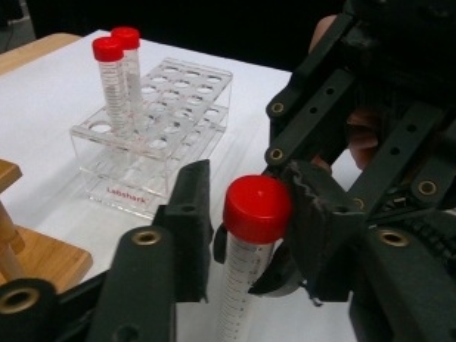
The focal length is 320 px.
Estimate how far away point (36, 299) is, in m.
0.055
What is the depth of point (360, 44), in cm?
12.2
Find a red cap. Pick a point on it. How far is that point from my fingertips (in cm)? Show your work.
Where the fingertips would meet: pixel (247, 198), depth ~ 11.4 cm
Red cap: pixel (257, 204), depth ~ 8.8 cm
Ahead = object depth - fingertip depth = 8.8 - 11.4 = -2.6 cm
Right of the fingertips ~ 0.1 cm
Down from the fingertips ~ 0.0 cm
Total distance = sqrt(ahead**2 + right**2 + down**2) = sqrt((-2.6)**2 + 0.1**2 + 0.0**2) = 2.6 cm
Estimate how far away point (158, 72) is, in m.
0.325
